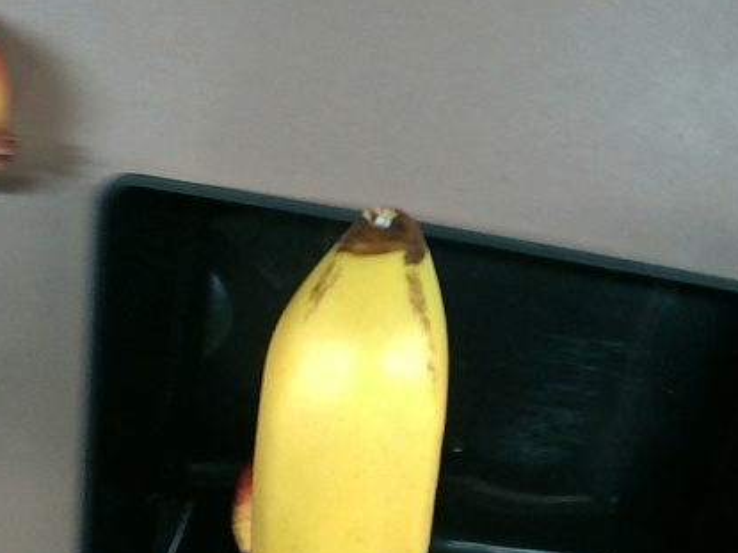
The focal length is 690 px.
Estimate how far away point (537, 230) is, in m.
0.336
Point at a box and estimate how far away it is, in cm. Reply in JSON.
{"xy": [146, 422], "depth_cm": 32.0}
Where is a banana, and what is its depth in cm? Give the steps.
Pixel: (351, 459)
Opposite edges: (252, 485), (435, 500)
Apparent size = sqrt((435 - 252)^2 + (500 - 485)^2) = 184 px
Physical size ≈ 3.6 cm
Distance = focal length * physical size / apparent size = 690 * 3.6 / 184 = 13.5 cm
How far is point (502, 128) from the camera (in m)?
0.321
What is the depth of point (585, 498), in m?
0.382
